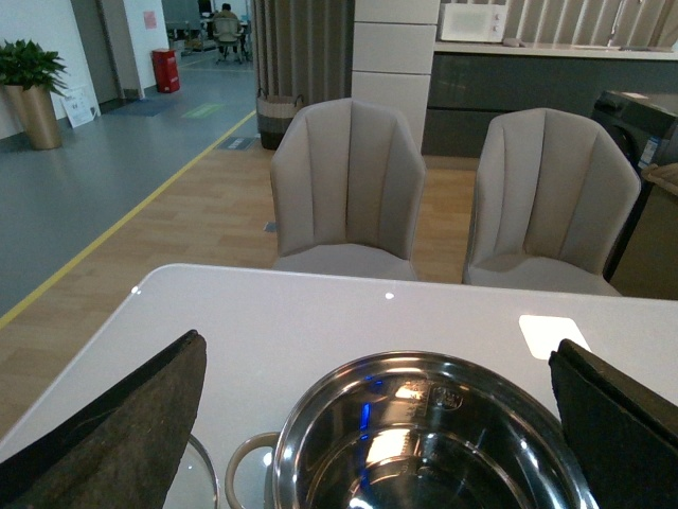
Starting from the current fingertip position, how should the arm move in the gripper frame to reach the pot located at (424,435), in cm?
Roughly 7.5 centimeters right, 28.4 centimeters down and 19.4 centimeters forward.
